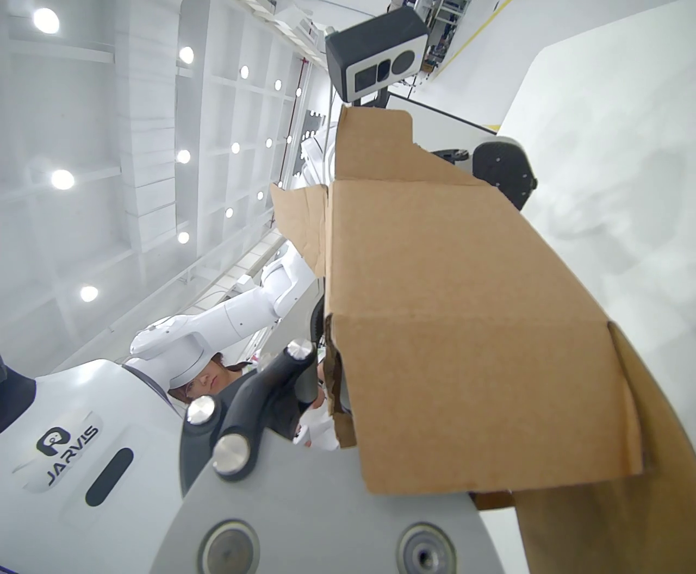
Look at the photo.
Question: Give me the depth of the spot at column 395, row 417. [inches]
Answer: roughly 2 inches

Question: Estimate depth: the spot at column 101, row 413. [inches]
Answer: roughly 12 inches

Question: Work out which of the spot at column 182, row 75 and the spot at column 405, row 138 is closer to the camera.
Answer: the spot at column 405, row 138

Question: Estimate the true distance between the spot at column 395, row 417 and the spot at column 405, row 138. [inches]
Answer: roughly 5 inches

Question: Which of these is closer to the viewer: the spot at column 304, row 95 or the spot at column 556, row 144?
Answer: the spot at column 556, row 144

Question: Need depth of the spot at column 150, row 260 from the camera. [inches]
Answer: roughly 168 inches

Question: How far would I have to move to get from the spot at column 304, row 95 to the spot at column 150, row 260 in a straight line in inches?
Answer: roughly 184 inches

